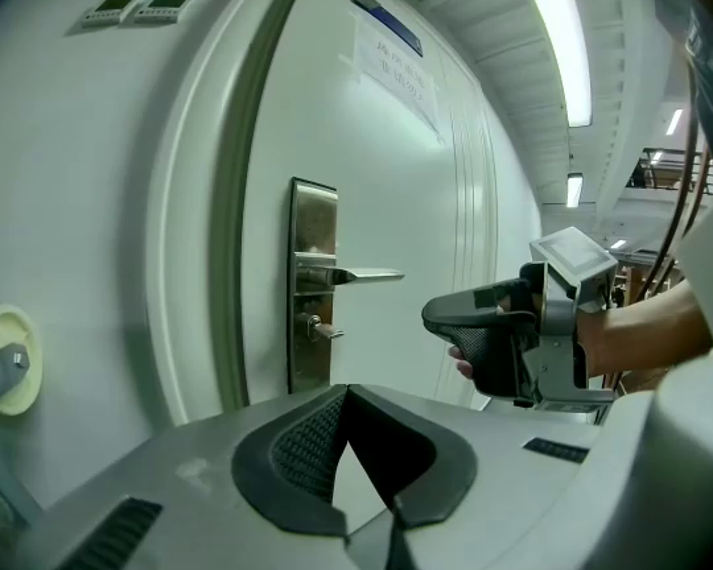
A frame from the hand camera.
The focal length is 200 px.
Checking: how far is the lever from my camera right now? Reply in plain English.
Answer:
The camera is 23.3 cm from the lever.
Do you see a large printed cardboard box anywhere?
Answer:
No
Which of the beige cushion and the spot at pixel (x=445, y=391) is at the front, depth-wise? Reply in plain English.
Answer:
I can't spot any beige cushion.
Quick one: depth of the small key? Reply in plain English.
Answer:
27.3 cm or so.
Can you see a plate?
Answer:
Yes
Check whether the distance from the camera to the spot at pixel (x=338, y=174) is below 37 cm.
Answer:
Yes
